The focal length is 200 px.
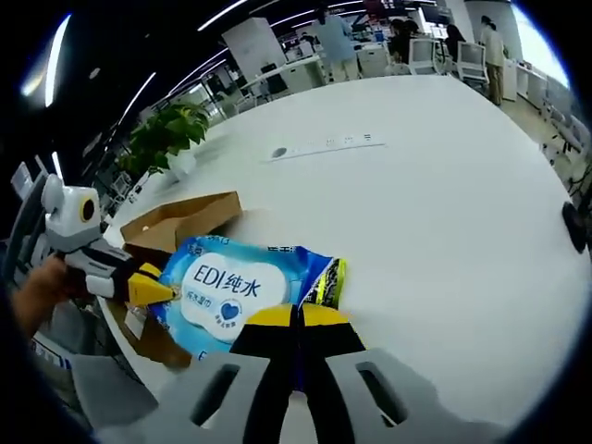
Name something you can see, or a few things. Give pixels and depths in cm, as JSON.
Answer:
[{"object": "white table", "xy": [435, 194], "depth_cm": 22.7}]

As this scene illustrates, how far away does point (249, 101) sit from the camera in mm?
2828

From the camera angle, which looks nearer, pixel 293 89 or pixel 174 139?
pixel 174 139

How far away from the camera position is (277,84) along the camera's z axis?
12.515 feet

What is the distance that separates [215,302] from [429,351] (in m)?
0.206

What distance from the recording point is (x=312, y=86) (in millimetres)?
2474

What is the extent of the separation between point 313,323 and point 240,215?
303 mm

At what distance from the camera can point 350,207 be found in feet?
0.897

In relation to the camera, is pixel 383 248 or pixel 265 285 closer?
pixel 265 285

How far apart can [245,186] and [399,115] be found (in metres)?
0.413

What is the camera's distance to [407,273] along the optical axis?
186mm

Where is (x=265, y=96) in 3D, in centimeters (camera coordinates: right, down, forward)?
(-73.7, -281.8, 382.6)

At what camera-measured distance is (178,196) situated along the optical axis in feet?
1.848

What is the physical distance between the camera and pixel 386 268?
20.0 centimetres

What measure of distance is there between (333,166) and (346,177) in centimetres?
4.1

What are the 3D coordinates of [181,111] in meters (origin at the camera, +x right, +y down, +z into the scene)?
(-0.412, -0.384, 0.530)

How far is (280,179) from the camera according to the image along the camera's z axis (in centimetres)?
38.0

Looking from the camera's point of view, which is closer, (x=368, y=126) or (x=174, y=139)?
(x=368, y=126)
